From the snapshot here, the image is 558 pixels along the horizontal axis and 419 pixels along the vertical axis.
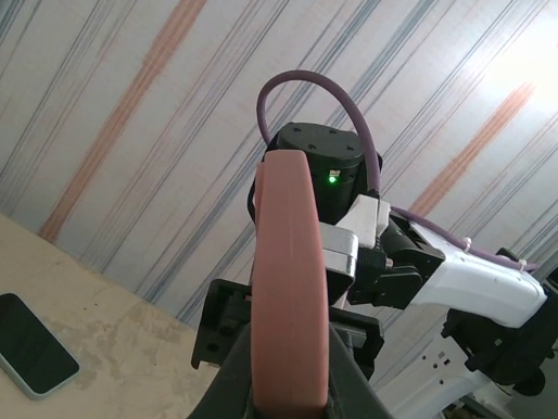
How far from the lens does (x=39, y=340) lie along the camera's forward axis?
546mm

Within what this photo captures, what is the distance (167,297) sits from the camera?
2.729 feet

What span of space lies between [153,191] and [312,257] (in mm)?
723

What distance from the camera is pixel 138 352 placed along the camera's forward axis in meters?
0.65

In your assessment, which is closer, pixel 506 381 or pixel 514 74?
pixel 506 381

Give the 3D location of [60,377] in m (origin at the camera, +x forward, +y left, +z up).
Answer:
(0.527, 0.270, -0.207)

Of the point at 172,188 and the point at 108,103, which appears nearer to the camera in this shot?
the point at 108,103

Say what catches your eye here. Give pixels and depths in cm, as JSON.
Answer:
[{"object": "pink phone case", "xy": [287, 282], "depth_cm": 6.9}]

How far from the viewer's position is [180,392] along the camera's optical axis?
64.4 centimetres

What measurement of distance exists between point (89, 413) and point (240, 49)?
558 millimetres

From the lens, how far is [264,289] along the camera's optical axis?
70 millimetres

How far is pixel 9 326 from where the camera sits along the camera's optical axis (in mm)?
534

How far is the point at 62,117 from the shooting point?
0.71 meters

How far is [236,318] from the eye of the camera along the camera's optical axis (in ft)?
0.75

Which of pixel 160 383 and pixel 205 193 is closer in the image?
pixel 160 383

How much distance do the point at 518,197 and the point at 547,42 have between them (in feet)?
0.88

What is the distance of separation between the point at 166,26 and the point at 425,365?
616 mm

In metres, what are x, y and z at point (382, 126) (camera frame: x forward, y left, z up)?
(0.723, -0.179, 0.143)
